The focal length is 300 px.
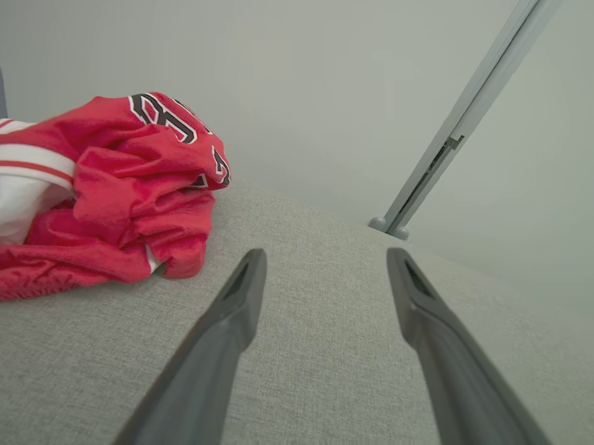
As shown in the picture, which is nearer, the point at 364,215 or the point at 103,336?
the point at 103,336

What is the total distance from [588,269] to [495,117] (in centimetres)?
59.3

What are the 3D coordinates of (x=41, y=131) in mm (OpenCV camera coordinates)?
(-144, -51, 184)

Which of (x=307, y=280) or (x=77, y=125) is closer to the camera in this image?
(x=77, y=125)

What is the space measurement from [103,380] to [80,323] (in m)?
0.041

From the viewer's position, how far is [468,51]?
58.2cm

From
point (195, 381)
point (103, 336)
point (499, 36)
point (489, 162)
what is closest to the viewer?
point (195, 381)

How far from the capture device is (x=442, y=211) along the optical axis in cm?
76.5

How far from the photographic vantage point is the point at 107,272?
200mm

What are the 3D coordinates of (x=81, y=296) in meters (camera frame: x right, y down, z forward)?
(-0.138, 0.048, 0.206)

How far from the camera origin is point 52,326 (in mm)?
187

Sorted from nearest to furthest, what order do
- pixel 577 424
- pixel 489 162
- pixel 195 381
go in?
1. pixel 195 381
2. pixel 577 424
3. pixel 489 162

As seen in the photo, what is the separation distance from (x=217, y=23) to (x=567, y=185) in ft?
2.922

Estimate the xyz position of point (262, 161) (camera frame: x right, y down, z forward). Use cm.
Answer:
(-8.2, -14.9, 76.6)

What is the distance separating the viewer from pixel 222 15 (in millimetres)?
625

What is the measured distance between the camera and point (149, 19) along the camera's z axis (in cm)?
64.8

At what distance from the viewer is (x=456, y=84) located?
2.020ft

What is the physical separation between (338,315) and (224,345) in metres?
0.202

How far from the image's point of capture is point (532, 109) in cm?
61.1

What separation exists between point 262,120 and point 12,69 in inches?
23.04

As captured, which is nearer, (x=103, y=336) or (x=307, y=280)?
(x=103, y=336)

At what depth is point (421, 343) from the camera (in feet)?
0.237
